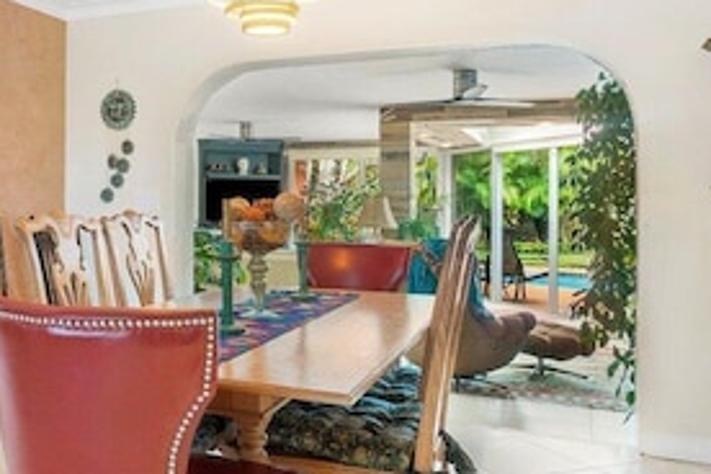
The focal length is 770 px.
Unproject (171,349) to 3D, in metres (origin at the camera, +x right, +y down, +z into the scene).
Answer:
(-0.32, 0.20, 1.31)

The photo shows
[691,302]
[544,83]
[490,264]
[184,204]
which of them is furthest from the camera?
[490,264]

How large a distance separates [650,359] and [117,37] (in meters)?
3.47

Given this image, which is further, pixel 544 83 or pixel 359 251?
pixel 544 83

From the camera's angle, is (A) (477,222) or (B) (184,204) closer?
(A) (477,222)

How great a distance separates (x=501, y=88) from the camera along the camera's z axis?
790 cm

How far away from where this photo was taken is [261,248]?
8.44 feet

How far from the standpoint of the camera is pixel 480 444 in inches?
157

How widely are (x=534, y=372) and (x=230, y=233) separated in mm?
3693

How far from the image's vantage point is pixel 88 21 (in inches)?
185

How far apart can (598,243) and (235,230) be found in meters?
2.40

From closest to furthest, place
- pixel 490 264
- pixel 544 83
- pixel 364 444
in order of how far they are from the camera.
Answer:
pixel 364 444 < pixel 544 83 < pixel 490 264

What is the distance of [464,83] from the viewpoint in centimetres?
692

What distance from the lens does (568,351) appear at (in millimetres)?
5379

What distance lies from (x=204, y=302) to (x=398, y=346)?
97 cm

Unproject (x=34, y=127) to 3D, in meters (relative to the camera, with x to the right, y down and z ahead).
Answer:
(-1.98, -0.68, 4.44)

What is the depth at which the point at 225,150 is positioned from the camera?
10.1m

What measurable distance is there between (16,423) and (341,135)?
9775 millimetres

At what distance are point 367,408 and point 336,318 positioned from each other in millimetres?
460

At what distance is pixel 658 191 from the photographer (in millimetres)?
3982

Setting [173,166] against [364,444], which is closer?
[364,444]

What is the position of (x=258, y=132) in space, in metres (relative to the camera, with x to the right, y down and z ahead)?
(-1.36, -1.44, 10.45)

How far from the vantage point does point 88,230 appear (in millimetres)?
2895
